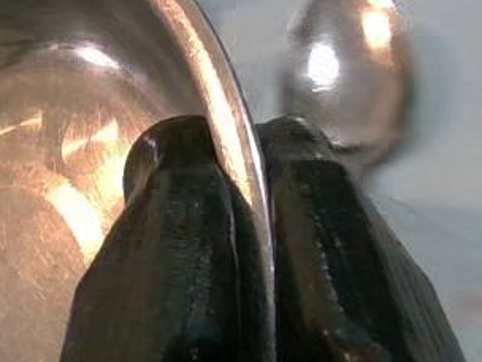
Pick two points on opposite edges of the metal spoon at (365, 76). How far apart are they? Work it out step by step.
True span ≈ 3.5 cm
Edges: (285, 66), (411, 83)
Span in pixels = √((411 − 285)² + (83 − 66)²) = 127 px
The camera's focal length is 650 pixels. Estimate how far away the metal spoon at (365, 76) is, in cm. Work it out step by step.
Depth = focal length × true span ÷ span in pixels = 650 × 3.5 ÷ 127 = 17.9 cm
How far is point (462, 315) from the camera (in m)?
0.137
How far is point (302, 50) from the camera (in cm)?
18.9
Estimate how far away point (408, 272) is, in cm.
6.4
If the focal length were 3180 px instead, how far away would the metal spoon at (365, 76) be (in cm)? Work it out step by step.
Depth = focal length × true span ÷ span in pixels = 3180 × 3.5 ÷ 127 = 87.6 cm
